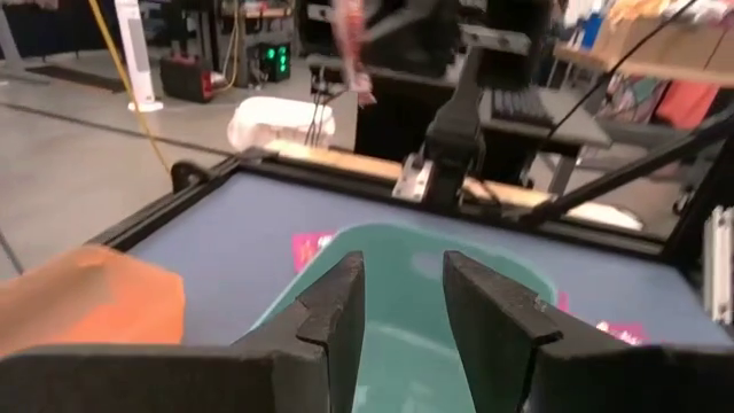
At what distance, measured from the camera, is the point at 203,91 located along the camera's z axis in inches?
144.39

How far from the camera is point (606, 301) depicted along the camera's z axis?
0.471 metres

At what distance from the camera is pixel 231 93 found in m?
4.106

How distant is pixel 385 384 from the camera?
329 mm

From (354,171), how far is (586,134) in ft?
2.049

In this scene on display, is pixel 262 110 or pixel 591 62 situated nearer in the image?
pixel 262 110

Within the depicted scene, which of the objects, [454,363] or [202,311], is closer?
[454,363]

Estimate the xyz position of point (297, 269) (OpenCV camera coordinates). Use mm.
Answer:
(-89, 72, 456)

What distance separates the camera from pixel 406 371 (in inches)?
13.51

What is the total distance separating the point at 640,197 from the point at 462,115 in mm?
2914

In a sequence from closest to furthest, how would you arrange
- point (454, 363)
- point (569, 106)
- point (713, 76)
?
point (454, 363) → point (569, 106) → point (713, 76)

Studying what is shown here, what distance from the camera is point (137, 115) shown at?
10.844 feet

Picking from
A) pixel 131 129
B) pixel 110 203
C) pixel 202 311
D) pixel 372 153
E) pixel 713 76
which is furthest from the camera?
pixel 131 129

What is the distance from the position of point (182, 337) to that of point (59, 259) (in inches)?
5.11

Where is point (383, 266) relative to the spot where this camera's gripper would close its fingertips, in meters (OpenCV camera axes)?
(0.003, 0.036, 0.251)

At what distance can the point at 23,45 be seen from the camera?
3.819 meters

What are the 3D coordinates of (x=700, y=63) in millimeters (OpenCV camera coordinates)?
(1587, -704, 1768)

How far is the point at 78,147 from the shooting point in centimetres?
260.8

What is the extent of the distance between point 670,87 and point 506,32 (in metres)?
4.264

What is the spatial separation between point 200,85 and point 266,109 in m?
2.328

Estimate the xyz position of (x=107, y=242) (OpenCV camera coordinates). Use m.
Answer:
(-0.312, 0.039, 0.437)

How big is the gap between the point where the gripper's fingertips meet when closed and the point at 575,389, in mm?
62

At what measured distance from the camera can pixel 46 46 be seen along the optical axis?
396.2cm

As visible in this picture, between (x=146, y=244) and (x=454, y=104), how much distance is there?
0.465 m

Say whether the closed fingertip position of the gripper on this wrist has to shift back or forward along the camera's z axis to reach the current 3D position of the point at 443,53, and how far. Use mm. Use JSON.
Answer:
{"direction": "forward", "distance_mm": 140}

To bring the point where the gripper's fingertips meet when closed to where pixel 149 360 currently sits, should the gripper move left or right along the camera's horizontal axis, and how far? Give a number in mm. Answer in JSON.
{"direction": "left", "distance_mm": 31}

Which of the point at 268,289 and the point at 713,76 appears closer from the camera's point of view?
the point at 268,289
